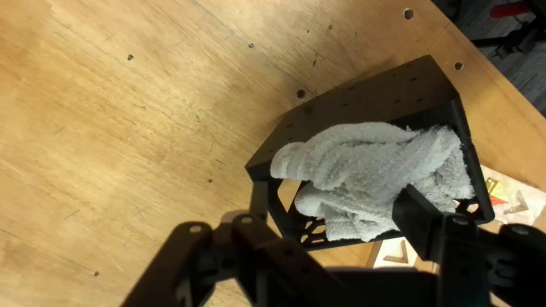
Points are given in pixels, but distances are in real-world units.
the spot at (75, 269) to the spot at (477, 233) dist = 39.3 cm
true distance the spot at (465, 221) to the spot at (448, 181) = 4.3 cm
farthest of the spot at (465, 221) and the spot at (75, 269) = the spot at (75, 269)
